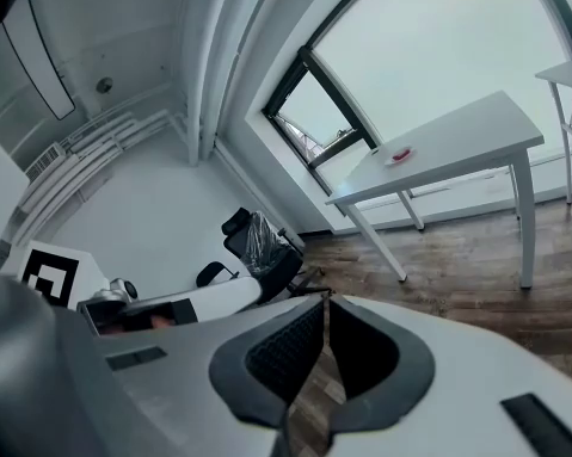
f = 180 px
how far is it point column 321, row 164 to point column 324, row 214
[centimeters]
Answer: Roughly 60.0 centimeters.
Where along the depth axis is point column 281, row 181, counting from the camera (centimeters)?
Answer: Roughly 220.6 centimeters.
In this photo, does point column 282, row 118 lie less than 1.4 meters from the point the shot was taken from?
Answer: No.
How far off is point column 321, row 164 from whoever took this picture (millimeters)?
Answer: Roughly 1910 millimeters.
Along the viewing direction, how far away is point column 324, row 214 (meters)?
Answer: Roughly 2.121 meters.
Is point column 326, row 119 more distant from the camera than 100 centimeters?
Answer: Yes.
